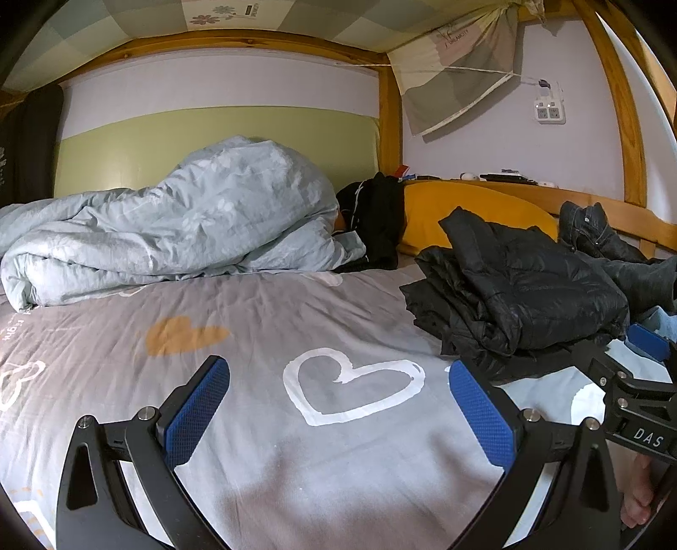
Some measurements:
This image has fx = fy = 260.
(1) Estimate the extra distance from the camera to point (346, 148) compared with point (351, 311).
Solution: Point (346, 148) is farther from the camera than point (351, 311) by 62.2cm.
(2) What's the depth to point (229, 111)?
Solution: The camera sees point (229, 111) at a depth of 76.0cm.
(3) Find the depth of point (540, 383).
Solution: From the lens, point (540, 383) is about 19.1cm away.
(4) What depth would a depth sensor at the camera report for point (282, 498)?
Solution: In this image, the depth of point (282, 498) is roughly 12.2cm.
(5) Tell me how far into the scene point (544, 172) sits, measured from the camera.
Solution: The distance from the camera to point (544, 172) is 52.4cm.
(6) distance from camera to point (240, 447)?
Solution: Looking through the camera, point (240, 447) is about 16.0cm away.
